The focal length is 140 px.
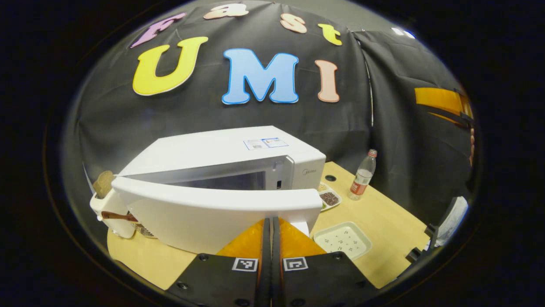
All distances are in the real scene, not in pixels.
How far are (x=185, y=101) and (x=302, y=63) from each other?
596mm

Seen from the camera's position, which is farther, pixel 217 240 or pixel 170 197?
pixel 217 240

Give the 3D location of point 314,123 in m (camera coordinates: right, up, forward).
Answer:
(0.226, 0.181, 0.714)

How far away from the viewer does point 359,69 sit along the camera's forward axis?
677 millimetres

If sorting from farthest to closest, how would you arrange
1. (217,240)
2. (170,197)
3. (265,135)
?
(265,135), (217,240), (170,197)

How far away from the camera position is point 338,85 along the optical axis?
2.269ft

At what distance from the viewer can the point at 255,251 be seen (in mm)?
75

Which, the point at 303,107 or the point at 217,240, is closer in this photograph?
the point at 217,240

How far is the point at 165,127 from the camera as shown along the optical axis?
435mm

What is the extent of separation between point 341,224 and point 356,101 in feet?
2.81

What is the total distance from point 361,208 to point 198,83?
34.29 inches

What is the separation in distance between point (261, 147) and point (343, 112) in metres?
0.72

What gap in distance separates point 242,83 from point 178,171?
0.50m

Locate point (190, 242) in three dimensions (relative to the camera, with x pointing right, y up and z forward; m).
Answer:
(-0.117, -0.144, 0.135)

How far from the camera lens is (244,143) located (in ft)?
1.04

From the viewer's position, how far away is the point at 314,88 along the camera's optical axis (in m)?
0.65

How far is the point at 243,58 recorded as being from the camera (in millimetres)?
469

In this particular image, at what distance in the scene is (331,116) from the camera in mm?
741

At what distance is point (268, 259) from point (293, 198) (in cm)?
8.0

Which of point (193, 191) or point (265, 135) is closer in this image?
point (193, 191)

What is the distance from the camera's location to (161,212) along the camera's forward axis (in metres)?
0.11

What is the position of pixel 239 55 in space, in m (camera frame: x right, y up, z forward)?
(-0.140, 0.489, 0.455)

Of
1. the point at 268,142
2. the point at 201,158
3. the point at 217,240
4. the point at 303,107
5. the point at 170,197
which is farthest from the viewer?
the point at 303,107
